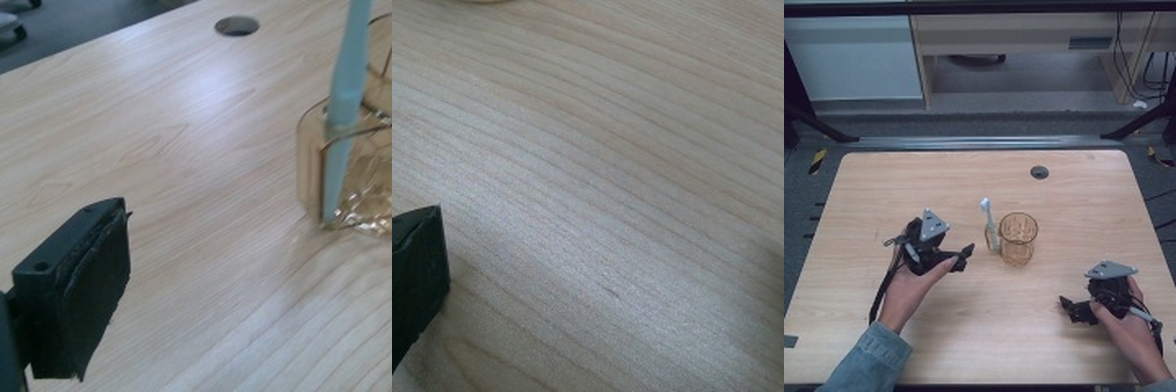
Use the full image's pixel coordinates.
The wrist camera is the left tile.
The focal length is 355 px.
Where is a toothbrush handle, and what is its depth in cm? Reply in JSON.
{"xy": [345, 105], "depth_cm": 13.7}
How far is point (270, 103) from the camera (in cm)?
29.4
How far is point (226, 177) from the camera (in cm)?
24.3
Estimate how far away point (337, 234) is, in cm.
20.9
